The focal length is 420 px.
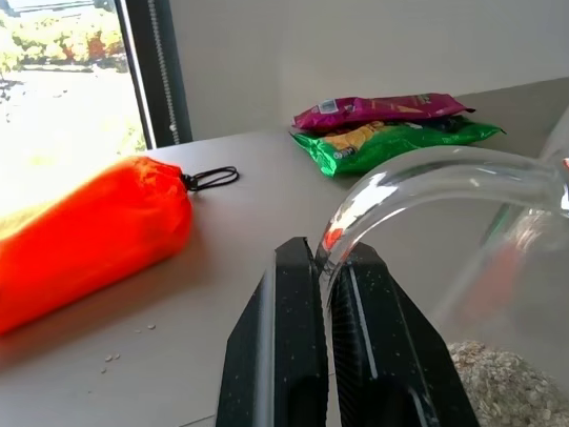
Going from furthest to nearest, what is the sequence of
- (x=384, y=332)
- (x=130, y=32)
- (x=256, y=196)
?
(x=130, y=32), (x=256, y=196), (x=384, y=332)

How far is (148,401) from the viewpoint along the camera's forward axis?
204mm

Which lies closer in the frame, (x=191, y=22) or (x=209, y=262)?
(x=209, y=262)

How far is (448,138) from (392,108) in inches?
2.80

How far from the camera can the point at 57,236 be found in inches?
10.23

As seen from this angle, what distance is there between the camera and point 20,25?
3.088 ft

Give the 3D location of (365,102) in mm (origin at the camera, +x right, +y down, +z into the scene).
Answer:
(93, -127, 483)

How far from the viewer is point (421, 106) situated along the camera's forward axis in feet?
1.652

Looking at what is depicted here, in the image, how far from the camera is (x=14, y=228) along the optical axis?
0.864 ft

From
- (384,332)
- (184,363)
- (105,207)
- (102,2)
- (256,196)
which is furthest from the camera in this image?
(102,2)

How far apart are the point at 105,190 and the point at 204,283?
9.3 cm

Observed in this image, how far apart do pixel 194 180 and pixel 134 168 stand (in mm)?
113

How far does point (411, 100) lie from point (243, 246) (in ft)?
1.074

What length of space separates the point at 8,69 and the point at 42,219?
0.931 m

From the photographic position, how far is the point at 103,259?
10.49 inches

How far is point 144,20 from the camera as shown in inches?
23.96

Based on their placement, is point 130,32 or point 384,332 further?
point 130,32

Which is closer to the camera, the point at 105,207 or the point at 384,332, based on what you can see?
the point at 384,332

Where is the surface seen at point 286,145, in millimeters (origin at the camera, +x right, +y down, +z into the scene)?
(3, -80, 499)

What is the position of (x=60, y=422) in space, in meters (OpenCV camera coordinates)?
(-0.108, 0.101, 0.195)

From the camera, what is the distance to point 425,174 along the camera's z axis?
3.14 inches

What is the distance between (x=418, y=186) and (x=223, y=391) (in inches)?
1.97

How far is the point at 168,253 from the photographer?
29.7cm
